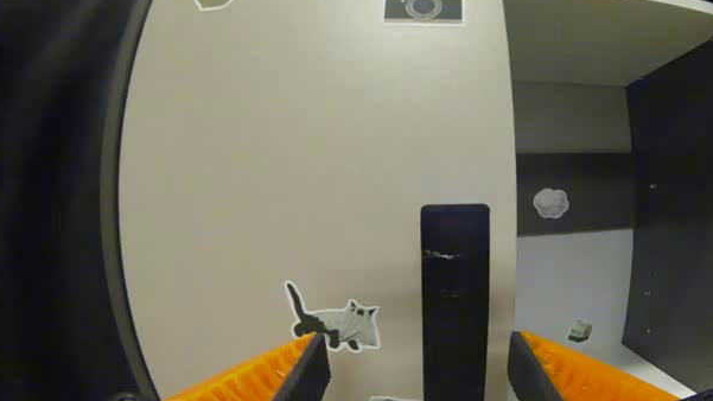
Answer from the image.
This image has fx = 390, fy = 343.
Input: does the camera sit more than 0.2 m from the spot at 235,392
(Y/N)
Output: N
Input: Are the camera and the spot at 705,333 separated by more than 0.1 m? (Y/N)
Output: Y
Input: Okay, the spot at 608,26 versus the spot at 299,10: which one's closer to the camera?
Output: The spot at 299,10
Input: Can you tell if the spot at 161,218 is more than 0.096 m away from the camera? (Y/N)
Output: Y
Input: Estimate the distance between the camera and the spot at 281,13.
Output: 0.191 m
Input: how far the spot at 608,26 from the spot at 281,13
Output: 0.259 m
